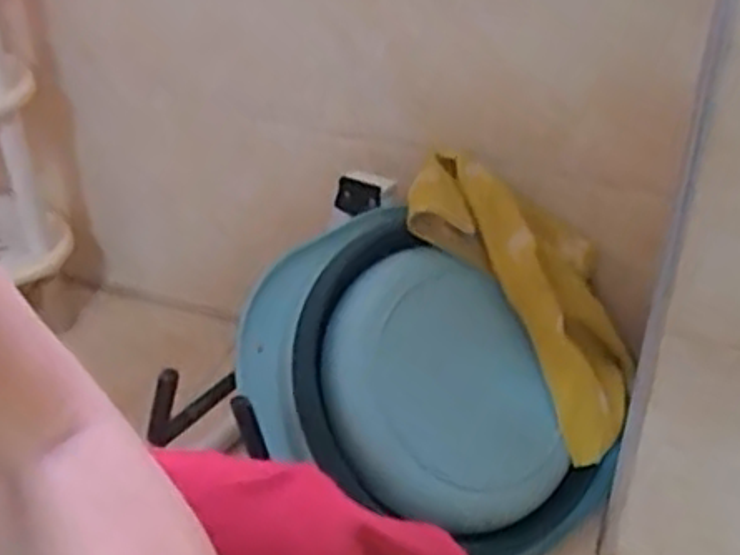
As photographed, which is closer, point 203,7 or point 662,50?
point 662,50

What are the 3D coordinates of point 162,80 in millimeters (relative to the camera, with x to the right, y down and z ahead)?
(-224, -212, 1115)

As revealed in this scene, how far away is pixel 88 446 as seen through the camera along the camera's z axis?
0.295m

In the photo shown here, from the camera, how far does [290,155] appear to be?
1.105 m

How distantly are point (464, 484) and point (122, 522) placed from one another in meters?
0.605

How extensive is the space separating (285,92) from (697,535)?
2.083 feet

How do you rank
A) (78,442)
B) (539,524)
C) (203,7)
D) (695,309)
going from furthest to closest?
1. (203,7)
2. (539,524)
3. (695,309)
4. (78,442)

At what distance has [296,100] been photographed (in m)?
1.068

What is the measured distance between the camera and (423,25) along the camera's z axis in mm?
994

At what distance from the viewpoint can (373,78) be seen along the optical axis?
1030 mm

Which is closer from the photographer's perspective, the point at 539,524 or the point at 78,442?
the point at 78,442

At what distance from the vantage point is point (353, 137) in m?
1.060

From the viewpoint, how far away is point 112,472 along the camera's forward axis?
0.969ft

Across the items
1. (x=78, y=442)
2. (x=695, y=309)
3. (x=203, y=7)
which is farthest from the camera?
(x=203, y=7)

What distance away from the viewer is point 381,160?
105.7cm

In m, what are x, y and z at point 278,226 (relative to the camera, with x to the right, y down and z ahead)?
(-0.105, -0.057, 1.154)

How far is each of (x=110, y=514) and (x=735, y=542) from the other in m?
0.712

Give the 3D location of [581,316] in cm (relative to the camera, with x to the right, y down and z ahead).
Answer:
(21.9, 4.0, 96.5)

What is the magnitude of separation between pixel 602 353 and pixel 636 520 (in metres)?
0.182

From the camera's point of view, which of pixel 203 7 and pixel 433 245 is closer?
pixel 433 245

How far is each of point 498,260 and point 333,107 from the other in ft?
0.887

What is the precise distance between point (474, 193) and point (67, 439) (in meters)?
0.673

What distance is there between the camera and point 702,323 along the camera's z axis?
744 mm
